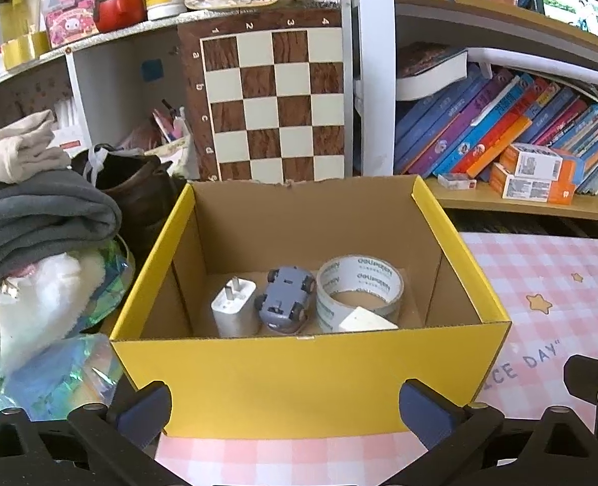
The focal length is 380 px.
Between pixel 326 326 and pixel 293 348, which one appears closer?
pixel 293 348

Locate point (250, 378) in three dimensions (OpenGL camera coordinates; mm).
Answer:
(-29, -80, -211)

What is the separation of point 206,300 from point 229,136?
173 mm

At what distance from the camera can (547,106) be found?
49.0 centimetres

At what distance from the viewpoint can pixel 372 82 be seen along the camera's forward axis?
410 millimetres

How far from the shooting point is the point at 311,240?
1.339 ft

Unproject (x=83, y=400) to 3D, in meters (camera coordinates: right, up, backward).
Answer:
(-0.142, -0.099, -0.202)

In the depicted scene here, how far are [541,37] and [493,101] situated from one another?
173 mm

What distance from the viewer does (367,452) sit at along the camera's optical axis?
24.6 centimetres

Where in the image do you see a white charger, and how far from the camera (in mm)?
(233, 305), 311 mm

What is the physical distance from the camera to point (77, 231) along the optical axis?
0.297 meters

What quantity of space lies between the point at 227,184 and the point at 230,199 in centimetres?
1.7

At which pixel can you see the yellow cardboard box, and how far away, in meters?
(310, 378), 0.211 meters

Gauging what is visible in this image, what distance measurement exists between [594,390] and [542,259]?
1.356 feet

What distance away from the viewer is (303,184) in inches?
14.69

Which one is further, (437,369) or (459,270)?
(459,270)

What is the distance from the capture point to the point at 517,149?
481 millimetres

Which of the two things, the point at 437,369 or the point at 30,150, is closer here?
the point at 437,369

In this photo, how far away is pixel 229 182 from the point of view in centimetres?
37.0
